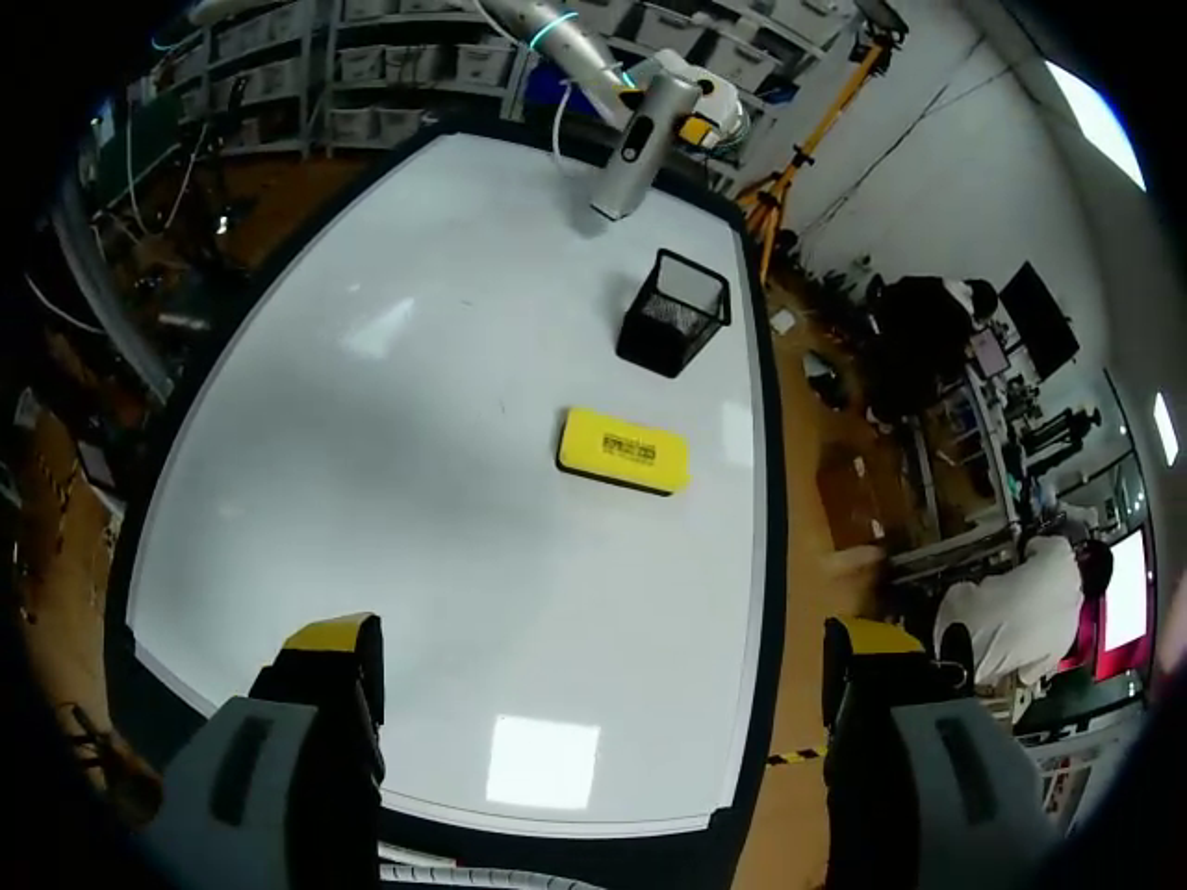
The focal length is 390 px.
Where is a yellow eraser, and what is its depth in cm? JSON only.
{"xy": [607, 449], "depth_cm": 31.6}
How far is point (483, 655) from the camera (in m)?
0.245
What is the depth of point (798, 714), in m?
1.090
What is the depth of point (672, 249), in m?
0.514
